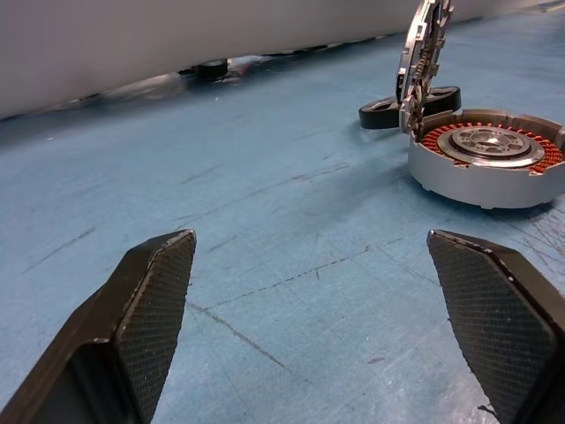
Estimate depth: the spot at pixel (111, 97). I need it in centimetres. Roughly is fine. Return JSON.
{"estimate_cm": 49}
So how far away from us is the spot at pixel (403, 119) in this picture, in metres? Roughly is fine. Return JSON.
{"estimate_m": 0.21}
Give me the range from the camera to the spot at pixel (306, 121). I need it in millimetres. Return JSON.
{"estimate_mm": 346}
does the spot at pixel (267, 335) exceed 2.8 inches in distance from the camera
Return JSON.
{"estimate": true}
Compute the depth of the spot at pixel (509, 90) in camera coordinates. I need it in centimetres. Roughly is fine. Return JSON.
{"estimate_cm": 37}
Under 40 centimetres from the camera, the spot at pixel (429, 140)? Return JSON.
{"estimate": true}
